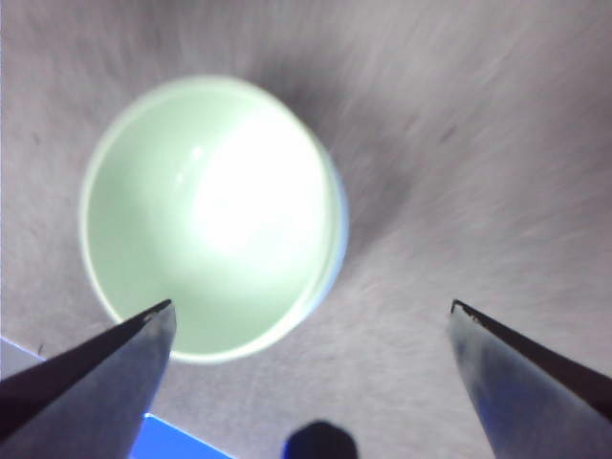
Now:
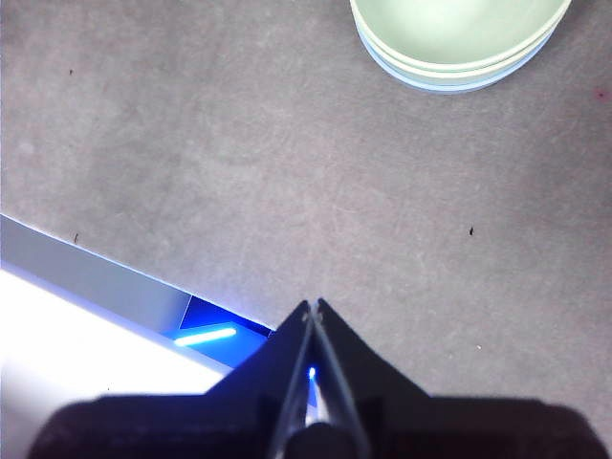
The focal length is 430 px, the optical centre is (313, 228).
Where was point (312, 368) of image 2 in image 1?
on the gripper
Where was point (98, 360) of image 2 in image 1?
out of view
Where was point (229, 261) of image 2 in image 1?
[231, 398]
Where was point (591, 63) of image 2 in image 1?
out of view
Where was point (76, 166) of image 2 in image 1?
[42, 260]
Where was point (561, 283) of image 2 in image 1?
out of view
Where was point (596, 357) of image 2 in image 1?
out of view
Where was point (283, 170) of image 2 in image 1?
hidden
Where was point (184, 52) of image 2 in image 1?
hidden
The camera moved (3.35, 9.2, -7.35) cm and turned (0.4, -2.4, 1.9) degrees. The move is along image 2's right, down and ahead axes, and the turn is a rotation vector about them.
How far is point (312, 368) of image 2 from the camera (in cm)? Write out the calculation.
Match in image 1: it moves with the camera, so can't triangulate
Depth ≈ 11.6 cm
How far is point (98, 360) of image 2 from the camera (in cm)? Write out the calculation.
Match in image 1: out of view, so can't triangulate
Depth ≈ 39.8 cm
